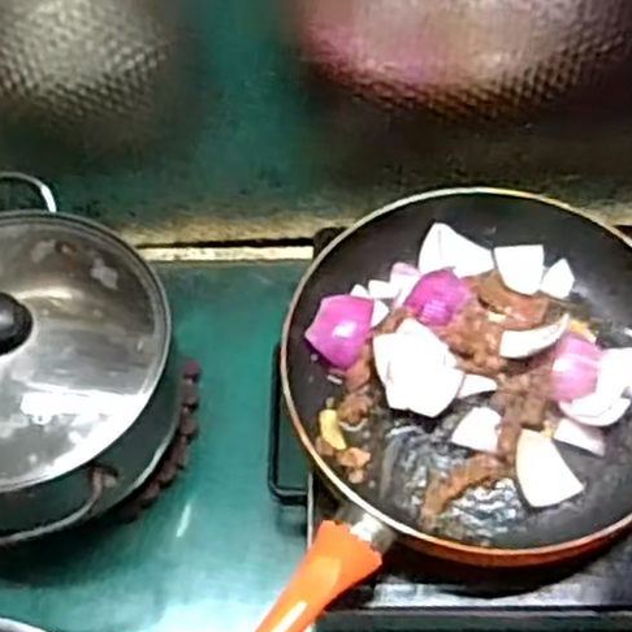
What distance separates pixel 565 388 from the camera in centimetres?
67.2

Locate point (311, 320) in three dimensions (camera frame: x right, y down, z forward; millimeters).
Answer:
(-3, 5, 704)

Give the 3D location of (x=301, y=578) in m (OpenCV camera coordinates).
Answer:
(-0.009, 0.154, 0.552)

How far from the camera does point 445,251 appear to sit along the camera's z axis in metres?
0.745

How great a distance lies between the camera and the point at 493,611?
0.621m

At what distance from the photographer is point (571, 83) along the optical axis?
72.3cm

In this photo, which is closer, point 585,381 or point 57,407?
point 585,381

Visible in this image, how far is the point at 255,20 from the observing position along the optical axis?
31.14 inches

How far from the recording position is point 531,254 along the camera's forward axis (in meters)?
0.747

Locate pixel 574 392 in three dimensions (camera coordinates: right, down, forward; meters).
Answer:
(0.182, 0.055, 0.672)

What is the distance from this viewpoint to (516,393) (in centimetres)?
67.0

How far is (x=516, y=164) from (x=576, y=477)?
27.9 cm

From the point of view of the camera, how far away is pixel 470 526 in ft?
2.078

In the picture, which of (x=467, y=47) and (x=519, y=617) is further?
(x=467, y=47)

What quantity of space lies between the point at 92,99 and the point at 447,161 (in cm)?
30.0

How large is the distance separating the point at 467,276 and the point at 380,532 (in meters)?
0.238

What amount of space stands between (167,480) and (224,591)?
0.318 ft

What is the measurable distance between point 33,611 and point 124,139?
0.397 meters

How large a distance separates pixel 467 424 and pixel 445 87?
0.252 meters

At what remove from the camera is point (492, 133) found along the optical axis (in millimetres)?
764
